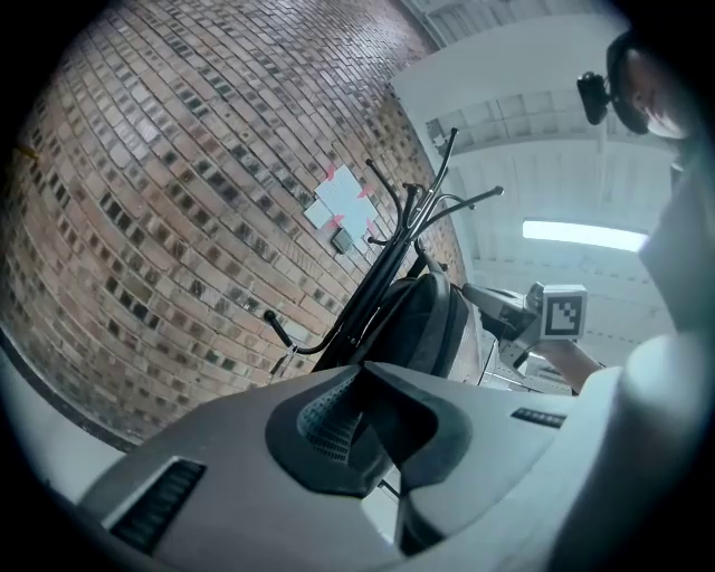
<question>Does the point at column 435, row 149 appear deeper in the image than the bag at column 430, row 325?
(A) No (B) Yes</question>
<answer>(B) Yes</answer>
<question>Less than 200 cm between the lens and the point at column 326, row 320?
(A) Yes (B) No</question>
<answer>(A) Yes</answer>
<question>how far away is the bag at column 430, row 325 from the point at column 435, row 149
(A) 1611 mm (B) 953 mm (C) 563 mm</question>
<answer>(A) 1611 mm</answer>
